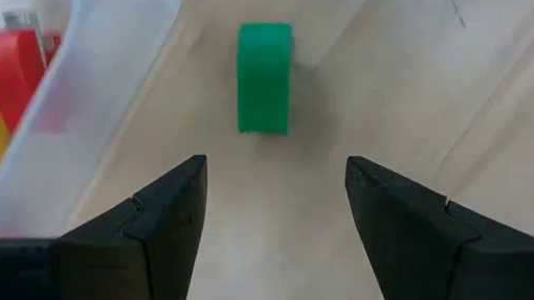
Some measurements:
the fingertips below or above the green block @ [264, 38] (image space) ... below
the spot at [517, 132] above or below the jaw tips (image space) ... above
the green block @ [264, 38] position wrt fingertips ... left by 0.5 cm, up by 4.2 cm, forward by 1.6 cm
